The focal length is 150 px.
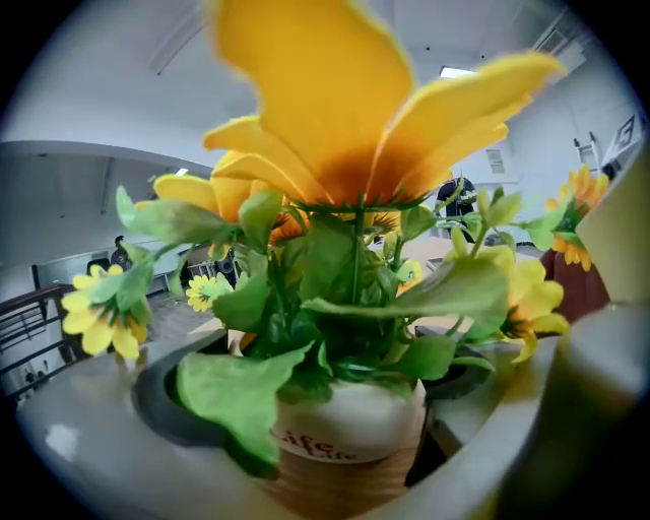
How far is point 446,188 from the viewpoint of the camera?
2.04m

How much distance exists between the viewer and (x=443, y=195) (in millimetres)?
2145
